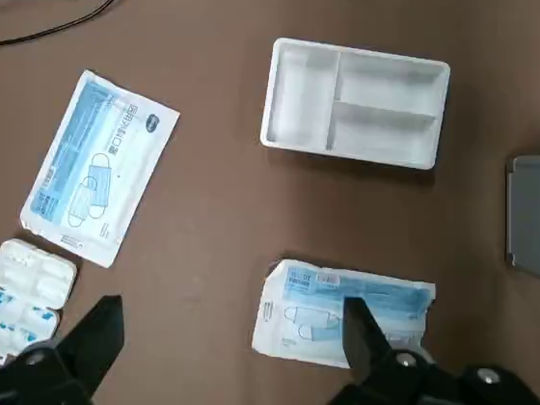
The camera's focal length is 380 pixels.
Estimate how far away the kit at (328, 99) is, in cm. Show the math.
Actual size ≈ 23.7 cm
Endpoints: (267, 90), (442, 117)
Size in pixels = √((442 - 267)² + (117 - 90)²) = 177 px
Distance from the camera = focal length · actual size / size in pixels = 380 · 23.7 / 177 = 50.9 cm
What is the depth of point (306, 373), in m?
0.54
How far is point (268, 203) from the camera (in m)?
0.54
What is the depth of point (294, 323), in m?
0.53
